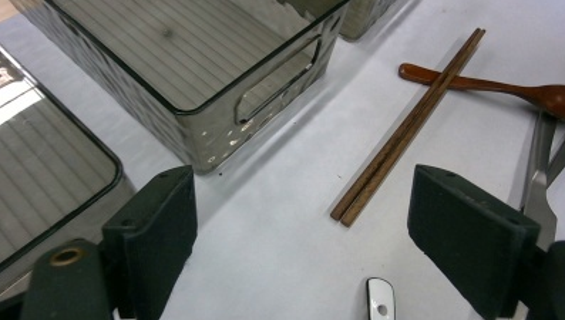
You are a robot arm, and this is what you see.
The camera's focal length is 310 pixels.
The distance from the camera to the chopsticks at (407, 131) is 24.7cm.
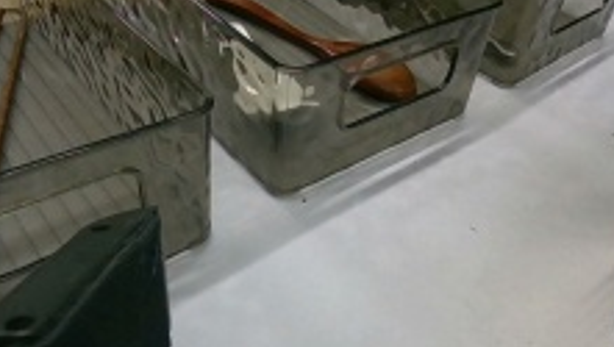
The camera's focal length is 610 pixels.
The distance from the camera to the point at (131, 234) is 9.0cm.
